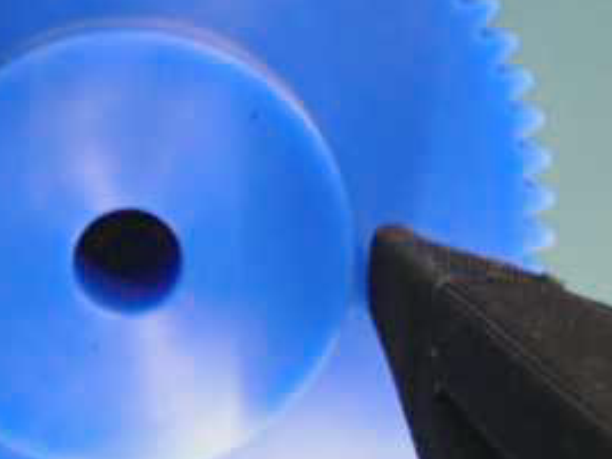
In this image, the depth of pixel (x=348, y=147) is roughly 161mm.
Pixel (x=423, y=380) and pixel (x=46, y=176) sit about 41mm from each other.
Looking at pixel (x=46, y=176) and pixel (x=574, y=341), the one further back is pixel (x=46, y=176).
